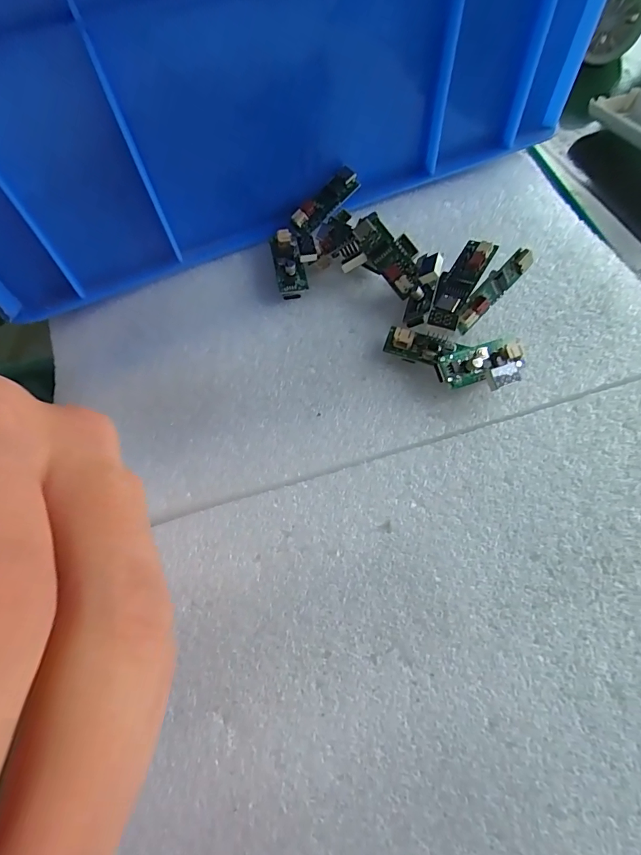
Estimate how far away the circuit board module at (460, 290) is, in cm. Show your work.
Edge pixels: (481, 241), (436, 327)
Actual span ≈ 4.2 cm
Apparent span = √((481 − 436)² + (327 − 241)²) = 97 px
Focal length ≈ 440 px
Distance from the camera = focal length × actual span ÷ apparent span = 440 × 4.2 ÷ 97 = 19.1 cm
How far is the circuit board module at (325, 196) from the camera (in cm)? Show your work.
Edge pixels: (293, 232), (355, 172)
Actual span ≈ 4.3 cm
Apparent span = √((355 − 293)² + (232 − 172)²) = 86 px
Distance from the camera = focal length × actual span ÷ apparent span = 440 × 4.3 ÷ 86 = 22.0 cm
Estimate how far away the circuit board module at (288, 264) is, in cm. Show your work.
Edge pixels: (282, 229), (296, 299)
Actual span ≈ 3.5 cm
Apparent span = √((296 − 282)² + (299 − 229)²) = 71 px
Distance from the camera = focal length × actual span ÷ apparent span = 440 × 3.5 ÷ 71 = 21.7 cm
